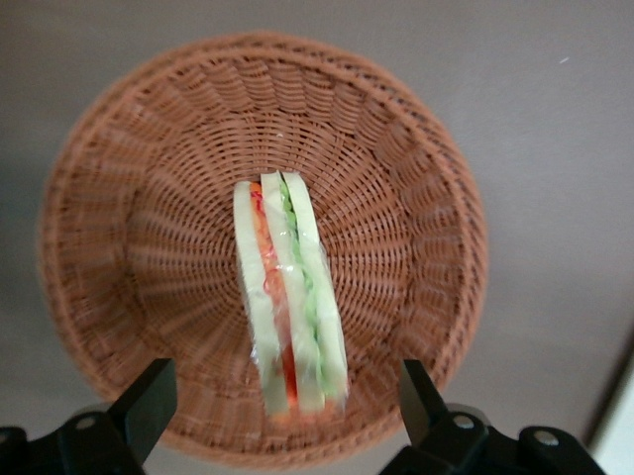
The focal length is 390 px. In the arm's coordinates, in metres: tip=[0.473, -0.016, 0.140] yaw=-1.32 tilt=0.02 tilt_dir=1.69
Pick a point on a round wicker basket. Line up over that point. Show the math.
Round wicker basket: at (416, 178)
Spot straight below the gripper: (298, 325)
Error right in the image ≈ 0.076 m
Error up in the image ≈ 0.079 m
Image right, in the arm's axes = (cos(yaw), sin(yaw)) = (cos(-1.32), sin(-1.32)) = (0.248, -0.969)
Image up, in the arm's axes = (-sin(yaw), cos(yaw)) = (0.969, 0.248)
Move = error right × image right + error up × image up = 0.076 × (0.248, -0.969) + 0.079 × (0.969, 0.248) = (0.095, -0.054) m
Goal = tip + move = (0.473, -0.016) + (0.095, -0.054) = (0.568, -0.070) m
Distance to move = √(0.095² + (-0.054)²) = 0.109 m
Lined up already (within 0.02 m)? 0.109 ≥ 0.02, so no
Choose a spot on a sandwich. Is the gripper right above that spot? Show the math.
Sandwich: at (288, 293)
Spot straight below the gripper: (298, 325)
Error right in the image ≈ -0.005 m
Error up in the image ≈ 0.016 m
Image right, in the arm's axes = (cos(yaw), sin(yaw)) = (cos(-1.32), sin(-1.32)) = (0.248, -0.969)
Image up, in the arm's axes = (-sin(yaw), cos(yaw)) = (0.969, 0.248)
Move = error right × image right + error up × image up = -0.005 × (0.248, -0.969) + 0.016 × (0.969, 0.248) = (0.014, 0.009) m
Goal = tip + move = (0.473, -0.016) + (0.014, 0.009) = (0.487, -0.007) m
Distance to move = √(0.014² + 0.009²) = 0.017 m
Lined up (within 0.02 m)? 0.017 < 0.02, so yes
